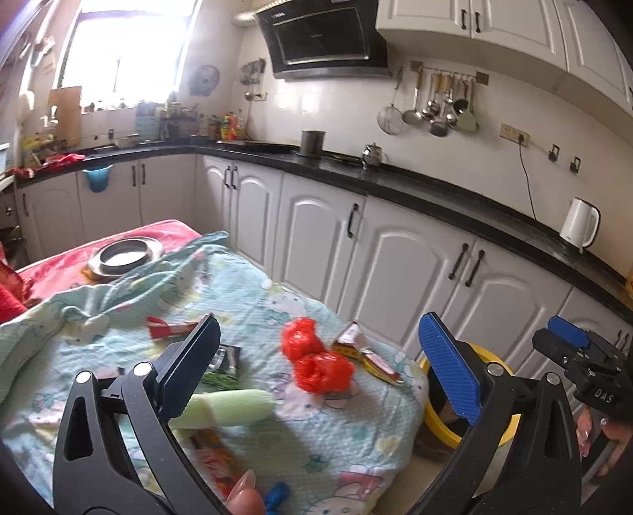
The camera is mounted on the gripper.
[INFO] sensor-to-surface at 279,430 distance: 22 centimetres
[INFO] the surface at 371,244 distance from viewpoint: 85 centimetres
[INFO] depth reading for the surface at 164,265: 44 centimetres
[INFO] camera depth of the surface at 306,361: 28 centimetres
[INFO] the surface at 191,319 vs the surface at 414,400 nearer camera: The surface at 414,400
